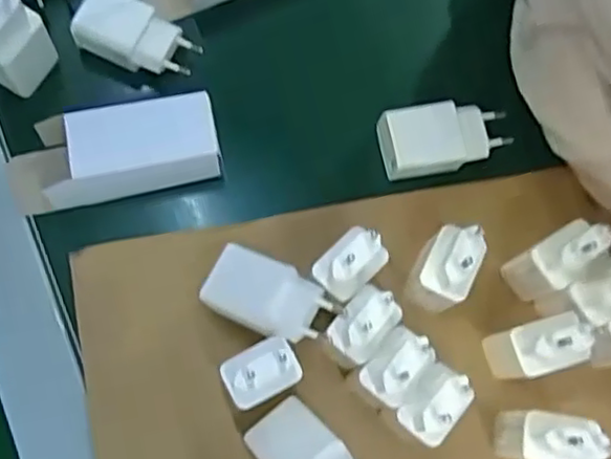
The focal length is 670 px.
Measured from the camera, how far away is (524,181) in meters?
0.471

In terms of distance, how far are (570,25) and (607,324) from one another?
0.160 meters

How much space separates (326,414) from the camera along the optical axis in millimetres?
396

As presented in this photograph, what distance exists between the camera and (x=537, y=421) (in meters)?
0.363

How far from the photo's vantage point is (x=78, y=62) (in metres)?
0.444

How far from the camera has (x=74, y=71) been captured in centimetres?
44.3

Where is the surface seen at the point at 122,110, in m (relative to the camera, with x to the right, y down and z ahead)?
(-0.113, -0.072, 0.404)

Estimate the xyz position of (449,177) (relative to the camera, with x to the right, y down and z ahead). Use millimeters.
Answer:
(90, -33, 445)

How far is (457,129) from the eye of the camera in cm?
43.4

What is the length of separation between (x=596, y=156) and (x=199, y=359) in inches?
9.85

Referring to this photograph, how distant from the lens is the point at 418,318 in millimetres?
428

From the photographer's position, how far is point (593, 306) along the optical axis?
0.382 metres

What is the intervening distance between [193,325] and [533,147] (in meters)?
0.242

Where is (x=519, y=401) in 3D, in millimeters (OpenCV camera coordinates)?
(126, 104, 416)

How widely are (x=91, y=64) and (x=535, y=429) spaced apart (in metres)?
0.349

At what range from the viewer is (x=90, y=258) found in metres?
0.396
